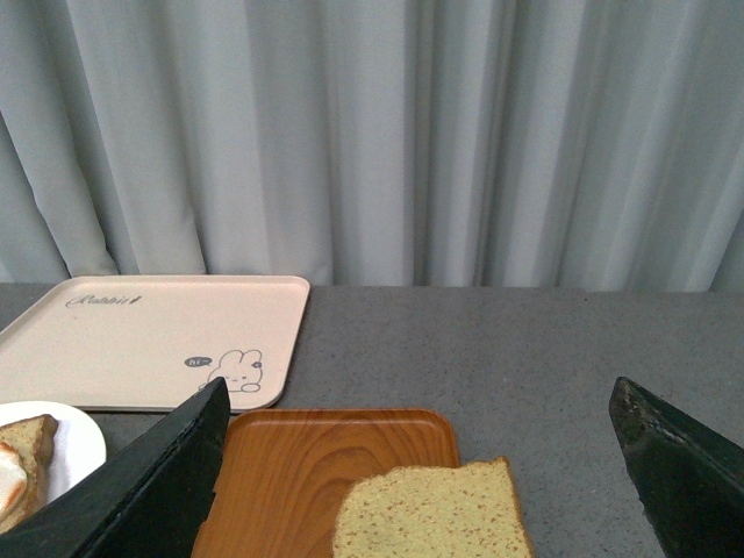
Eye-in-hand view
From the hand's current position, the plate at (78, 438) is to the left.
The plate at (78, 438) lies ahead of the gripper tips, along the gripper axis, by 0.207 m.
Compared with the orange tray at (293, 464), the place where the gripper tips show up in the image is higher.
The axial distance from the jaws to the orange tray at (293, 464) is 0.204 m.
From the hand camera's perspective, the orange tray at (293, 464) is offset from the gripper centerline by 0.281 m down.
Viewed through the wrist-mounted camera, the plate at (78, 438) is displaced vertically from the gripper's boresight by 0.253 m down.
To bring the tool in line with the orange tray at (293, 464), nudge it left.
